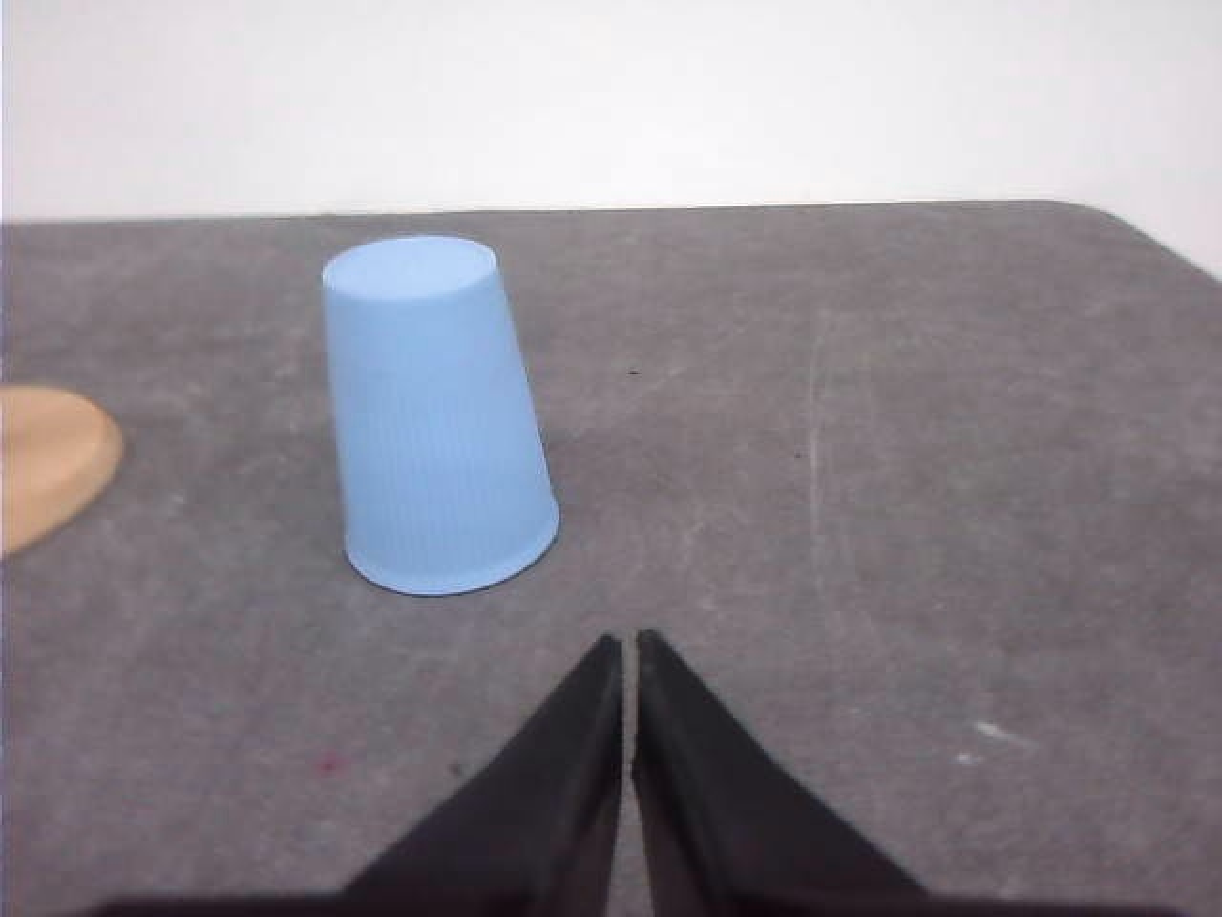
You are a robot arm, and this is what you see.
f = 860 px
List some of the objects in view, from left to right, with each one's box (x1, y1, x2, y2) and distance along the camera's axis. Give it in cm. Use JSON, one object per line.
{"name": "round wooden board", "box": [0, 386, 122, 556], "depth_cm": 37.5}
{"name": "blue plastic cup", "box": [323, 237, 559, 596], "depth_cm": 29.2}

